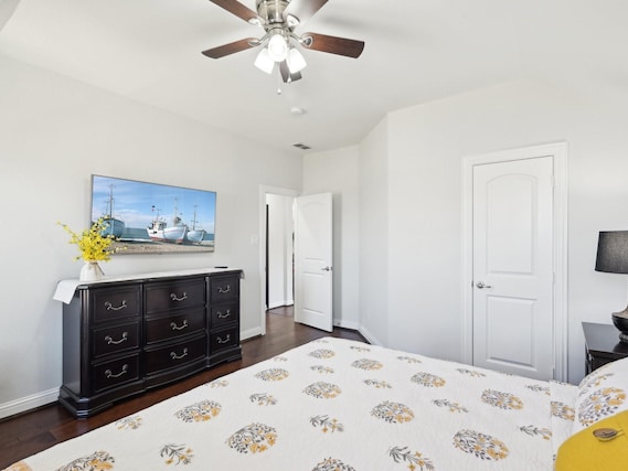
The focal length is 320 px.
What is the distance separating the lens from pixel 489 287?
2.79m

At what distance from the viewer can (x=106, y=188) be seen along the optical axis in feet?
9.56

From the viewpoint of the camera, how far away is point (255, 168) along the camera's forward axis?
4375 millimetres

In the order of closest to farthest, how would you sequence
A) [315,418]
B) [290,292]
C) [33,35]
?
1. [315,418]
2. [33,35]
3. [290,292]

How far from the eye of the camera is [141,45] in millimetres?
2276

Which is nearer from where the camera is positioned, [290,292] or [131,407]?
[131,407]

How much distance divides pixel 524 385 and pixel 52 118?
3.66 meters

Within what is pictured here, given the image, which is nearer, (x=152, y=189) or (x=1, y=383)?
(x=1, y=383)

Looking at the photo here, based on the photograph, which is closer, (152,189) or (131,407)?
(131,407)

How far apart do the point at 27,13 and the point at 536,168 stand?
11.9ft

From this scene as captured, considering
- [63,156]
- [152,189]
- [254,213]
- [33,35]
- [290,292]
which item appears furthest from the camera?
[290,292]

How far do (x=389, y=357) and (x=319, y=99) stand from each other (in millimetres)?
2400

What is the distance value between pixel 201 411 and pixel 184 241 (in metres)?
2.52

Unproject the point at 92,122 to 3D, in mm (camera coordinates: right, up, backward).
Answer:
(-1913, 974, -2886)

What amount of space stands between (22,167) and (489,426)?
335cm

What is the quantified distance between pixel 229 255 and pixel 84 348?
181 cm

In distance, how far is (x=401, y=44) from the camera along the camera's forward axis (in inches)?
86.5

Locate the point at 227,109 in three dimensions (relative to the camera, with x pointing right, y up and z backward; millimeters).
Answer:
(-877, 1290, -3364)

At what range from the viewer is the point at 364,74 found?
262 centimetres

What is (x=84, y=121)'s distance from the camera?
284cm

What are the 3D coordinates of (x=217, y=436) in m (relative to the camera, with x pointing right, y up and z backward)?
(-0.33, -0.69, -1.13)

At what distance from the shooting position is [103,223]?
9.50ft

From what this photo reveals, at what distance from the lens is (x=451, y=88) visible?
110 inches
